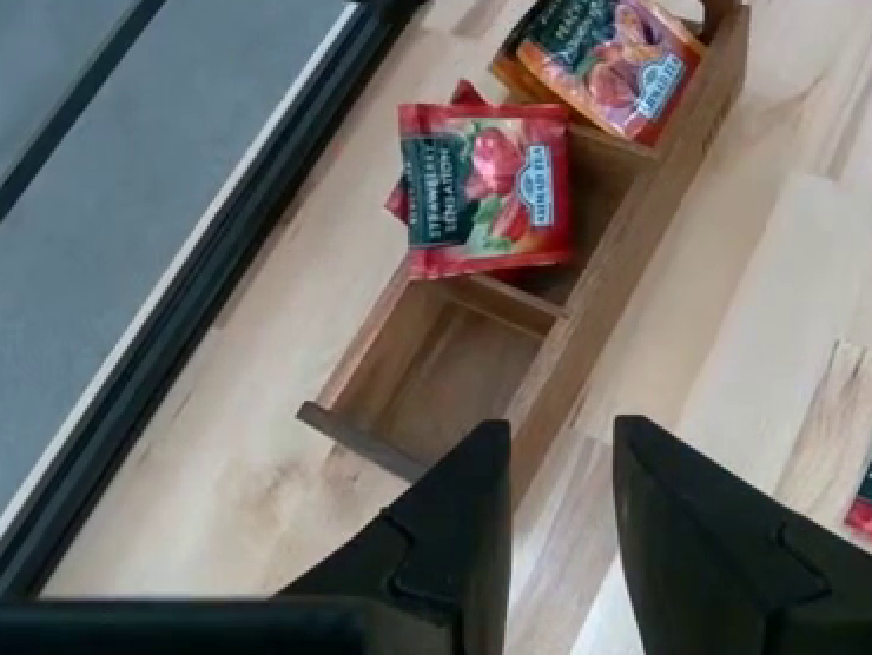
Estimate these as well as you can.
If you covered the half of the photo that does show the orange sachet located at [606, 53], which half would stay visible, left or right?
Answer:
left
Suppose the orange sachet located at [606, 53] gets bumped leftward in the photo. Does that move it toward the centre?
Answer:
yes
